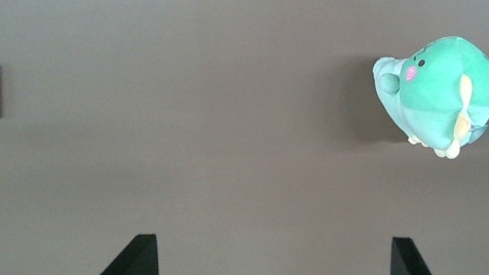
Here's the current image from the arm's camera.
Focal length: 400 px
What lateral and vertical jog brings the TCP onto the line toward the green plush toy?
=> 152 millimetres right; 40 millimetres up
